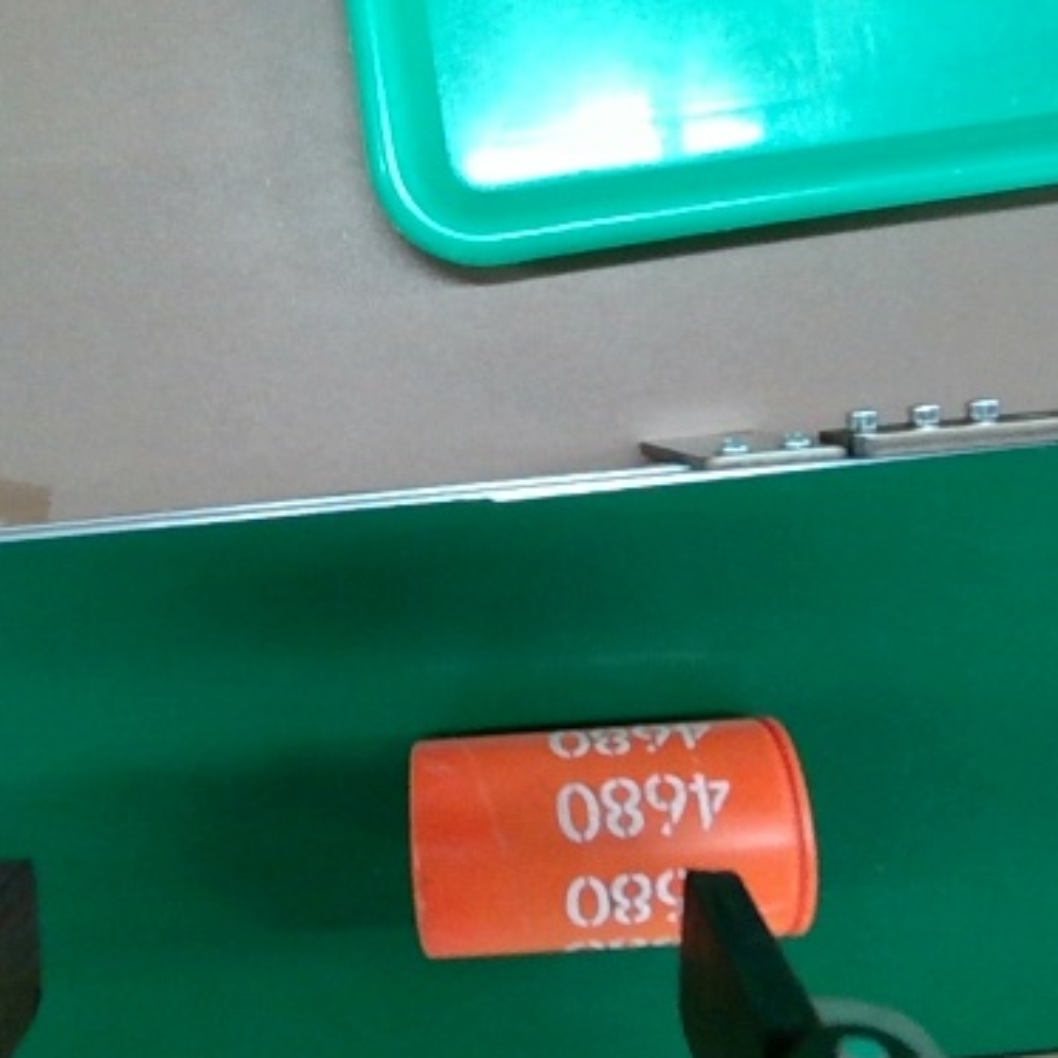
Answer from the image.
> How long is the orange cylinder near (557, 841) in actual size?
8.2 cm
> How wide must the gripper open to fit around the orange cylinder near (557, 841)?
4.4 cm
> What's the camera depth reading for the orange cylinder near (557, 841)?
22.5 cm
